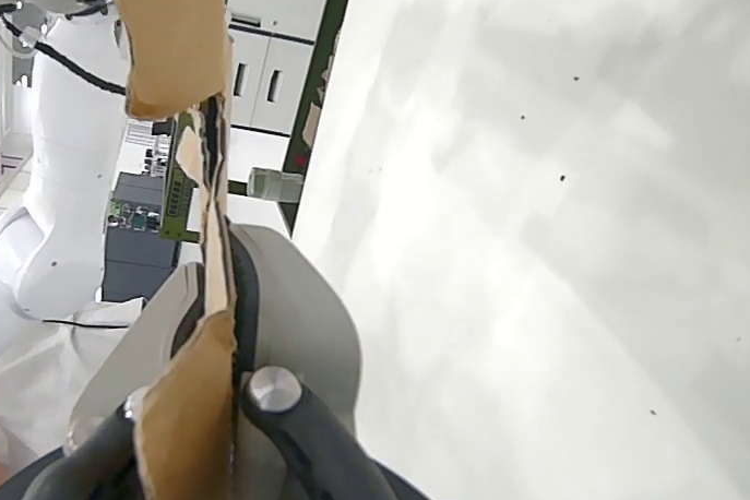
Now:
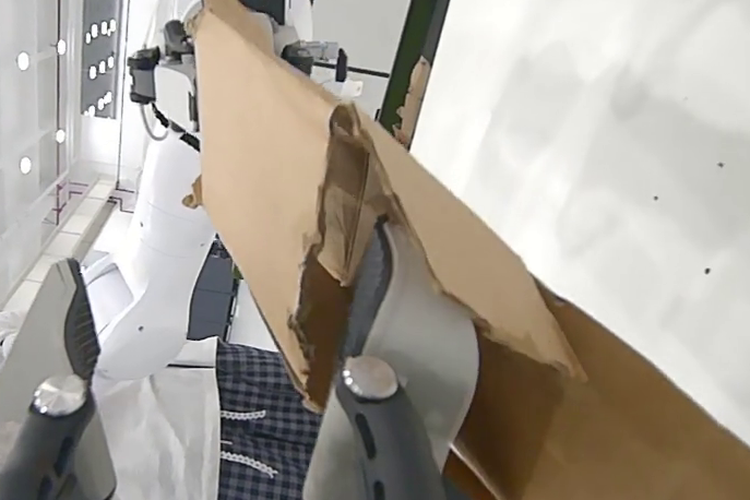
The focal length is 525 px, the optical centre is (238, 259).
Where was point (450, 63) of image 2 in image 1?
[354, 18]
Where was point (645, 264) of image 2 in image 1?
[514, 180]
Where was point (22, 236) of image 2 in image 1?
out of view
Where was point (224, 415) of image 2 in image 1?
hidden
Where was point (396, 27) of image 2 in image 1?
out of view
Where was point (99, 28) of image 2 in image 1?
out of view
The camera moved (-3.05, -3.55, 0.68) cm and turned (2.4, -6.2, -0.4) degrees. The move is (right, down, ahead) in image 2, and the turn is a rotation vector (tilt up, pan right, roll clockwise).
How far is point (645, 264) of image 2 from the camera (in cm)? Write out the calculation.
In image 1: (514, 180)
Lens distortion: too large to triangulate
Estimated depth ~ 27.9 cm
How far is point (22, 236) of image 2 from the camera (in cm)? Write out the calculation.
In image 1: out of view, so can't triangulate
Estimated depth ~ 663.4 cm
